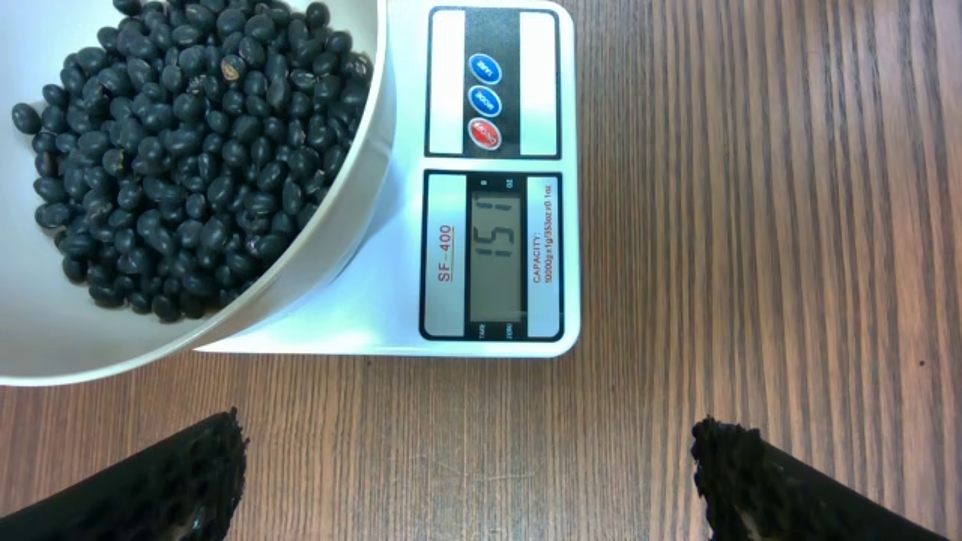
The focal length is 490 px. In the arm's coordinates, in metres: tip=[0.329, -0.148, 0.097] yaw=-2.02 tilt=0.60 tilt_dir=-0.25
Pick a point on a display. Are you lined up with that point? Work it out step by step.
Display: pixel (496, 205)
Spot straight below the gripper: (515, 388)
Offset right in the picture ≈ -0.006 m
Offset up in the picture ≈ 0.074 m
Picture right, in the arm's axes = (cos(yaw), sin(yaw)) = (cos(-2.02), sin(-2.02)) = (-0.434, -0.901)
Picture up, in the arm's axes = (-sin(yaw), cos(yaw)) = (0.901, -0.434)
Move = offset right × picture right + offset up × picture up = -0.006 × (-0.434, -0.901) + 0.074 × (0.901, -0.434) = (0.069, -0.027) m
New position = tip + move = (0.329, -0.148) + (0.069, -0.027) = (0.398, -0.175) m
Length of the move = √(0.069² + (-0.027)²) = 0.074 m
Lined up (within 0.02 m)? 0.074 ≥ 0.02, so no
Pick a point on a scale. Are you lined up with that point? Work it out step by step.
Scale: pixel (456, 286)
Spot straight below the gripper: (515, 388)
Offset right in the picture ≈ -0.022 m
Offset up in the picture ≈ 0.041 m
Picture right, in the arm's axes = (cos(yaw), sin(yaw)) = (cos(-2.02), sin(-2.02)) = (-0.434, -0.901)
Picture up, in the arm's axes = (-sin(yaw), cos(yaw)) = (0.901, -0.434)
Move = offset right × picture right + offset up × picture up = -0.022 × (-0.434, -0.901) + 0.041 × (0.901, -0.434) = (0.046, 0.002) m
New position = tip + move = (0.329, -0.148) + (0.046, 0.002) = (0.375, -0.146) m
Length of the move = √(0.046² + 0.002²) = 0.046 m
Lined up (within 0.02 m)? 0.046 ≥ 0.02, so no
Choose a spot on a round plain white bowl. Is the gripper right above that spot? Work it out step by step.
Round plain white bowl: pixel (71, 343)
Spot straight below the gripper: (515, 388)
Offset right in the picture ≈ -0.127 m
Offset up in the picture ≈ 0.017 m
Picture right, in the arm's axes = (cos(yaw), sin(yaw)) = (cos(-2.02), sin(-2.02)) = (-0.434, -0.901)
Picture up, in the arm's axes = (-sin(yaw), cos(yaw)) = (0.901, -0.434)
Move = offset right × picture right + offset up × picture up = -0.127 × (-0.434, -0.901) + 0.017 × (0.901, -0.434) = (0.070, 0.107) m
New position = tip + move = (0.329, -0.148) + (0.070, 0.107) = (0.399, -0.041) m
Length of the move = √(0.070² + 0.107²) = 0.128 m
Lined up (within 0.02 m)? 0.128 ≥ 0.02, so no
